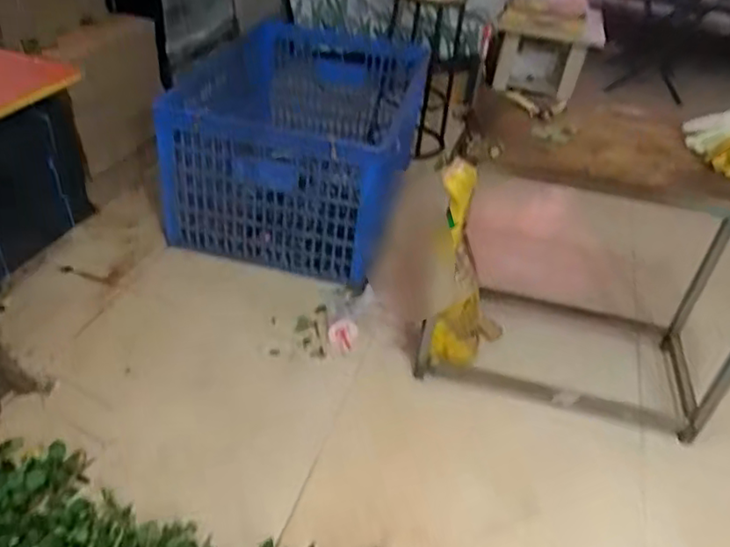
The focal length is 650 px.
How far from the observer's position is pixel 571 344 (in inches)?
90.54

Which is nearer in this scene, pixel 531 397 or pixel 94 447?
pixel 94 447

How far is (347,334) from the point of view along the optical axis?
6.842ft

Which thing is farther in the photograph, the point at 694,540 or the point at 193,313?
the point at 193,313

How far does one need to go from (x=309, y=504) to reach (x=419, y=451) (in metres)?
0.341

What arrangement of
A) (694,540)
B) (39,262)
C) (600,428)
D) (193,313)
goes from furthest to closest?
(39,262)
(193,313)
(600,428)
(694,540)

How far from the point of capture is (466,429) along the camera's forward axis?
6.105 feet

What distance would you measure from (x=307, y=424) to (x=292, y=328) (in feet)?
1.162

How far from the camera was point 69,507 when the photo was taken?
133.4 centimetres

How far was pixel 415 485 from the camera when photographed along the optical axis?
1764mm

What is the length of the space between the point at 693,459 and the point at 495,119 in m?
1.131

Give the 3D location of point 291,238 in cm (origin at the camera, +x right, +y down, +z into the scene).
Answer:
(-27.0, -12.7, 234.8)

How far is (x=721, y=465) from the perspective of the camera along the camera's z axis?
2008 mm

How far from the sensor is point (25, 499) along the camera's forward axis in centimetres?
137.2

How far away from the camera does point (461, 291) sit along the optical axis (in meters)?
1.941

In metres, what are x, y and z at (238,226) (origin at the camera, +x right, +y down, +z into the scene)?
(-0.456, -0.170, 2.313)

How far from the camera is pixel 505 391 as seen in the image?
1.912 m

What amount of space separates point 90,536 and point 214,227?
3.978 feet

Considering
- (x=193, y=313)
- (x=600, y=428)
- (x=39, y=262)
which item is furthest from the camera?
(x=39, y=262)

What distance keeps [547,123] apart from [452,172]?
1.056 ft

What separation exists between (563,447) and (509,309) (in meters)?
0.641

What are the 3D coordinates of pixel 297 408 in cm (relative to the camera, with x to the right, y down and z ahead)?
(-19.6, 39.1, 186.0)

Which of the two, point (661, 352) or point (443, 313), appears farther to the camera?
point (661, 352)
